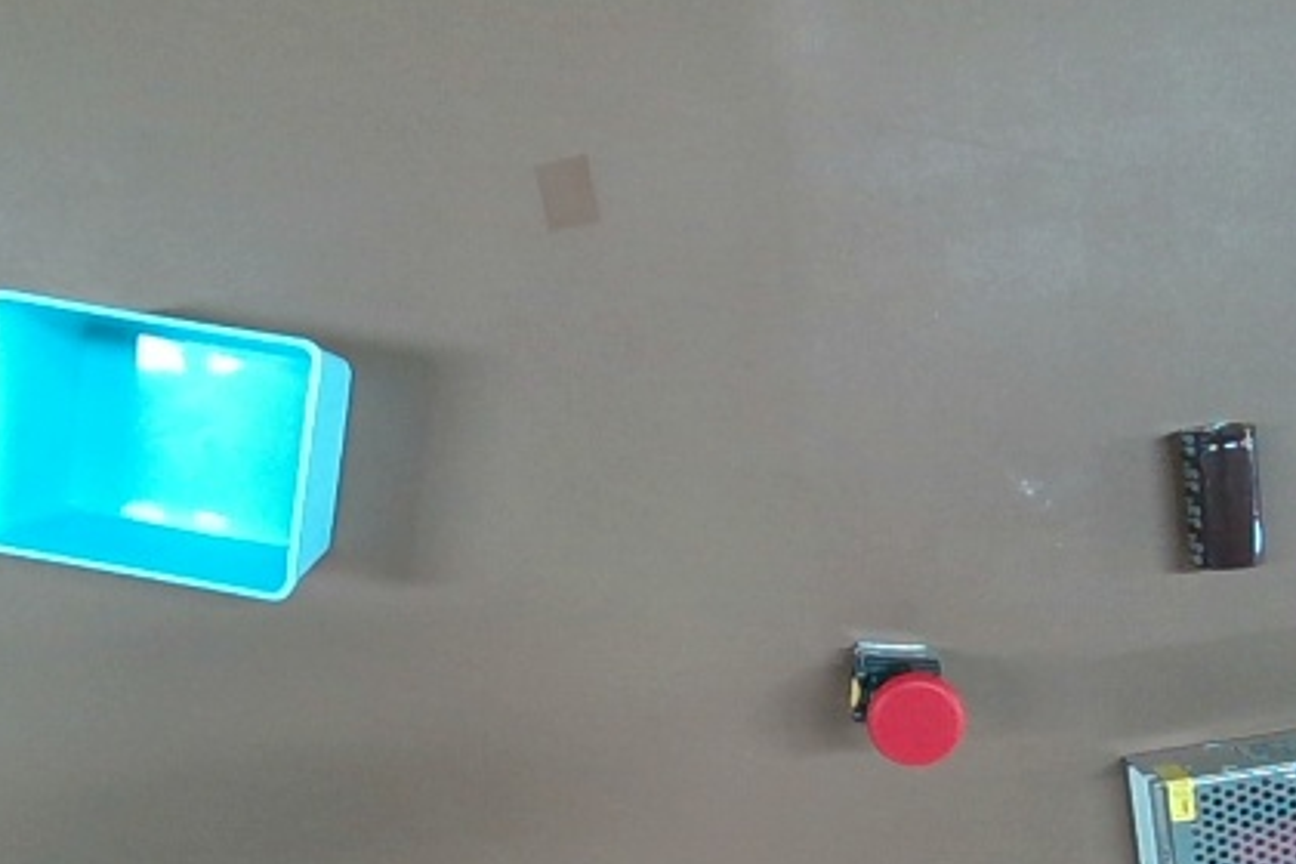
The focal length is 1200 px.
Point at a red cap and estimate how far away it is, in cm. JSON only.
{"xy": [921, 717], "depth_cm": 47.8}
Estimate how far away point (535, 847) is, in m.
0.574
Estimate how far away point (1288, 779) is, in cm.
50.8
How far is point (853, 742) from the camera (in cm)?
55.8
